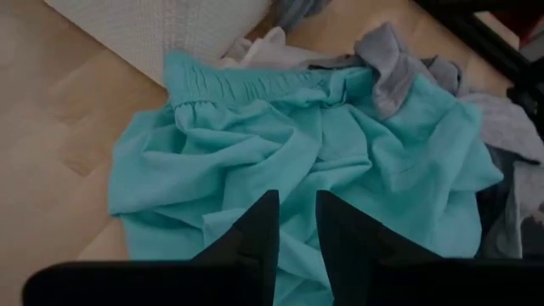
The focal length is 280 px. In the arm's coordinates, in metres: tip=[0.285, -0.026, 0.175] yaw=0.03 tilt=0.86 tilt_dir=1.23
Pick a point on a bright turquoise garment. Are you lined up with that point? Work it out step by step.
Bright turquoise garment: at (318, 152)
Going straight down, the gripper lands at: (211, 250)
Offset right in the image ≈ 0.059 m
Offset up in the image ≈ 0.067 m
Image right, in the arm's axes = (cos(yaw), sin(yaw)) = (cos(0.03), sin(0.03)) = (1.000, 0.030)
Image up, in the arm's axes = (-sin(yaw), cos(yaw)) = (-0.030, 1.000)
Move = offset right × image right + offset up × image up = 0.059 × (1.000, 0.030) + 0.067 × (-0.030, 1.000) = (0.057, 0.069) m
Target = tip + move = (0.285, -0.026) + (0.057, 0.069) = (0.342, 0.043) m
Distance to move = √(0.057² + 0.069²) = 0.089 m
Lined up (within 0.02 m)? 0.089 ≥ 0.02, so no
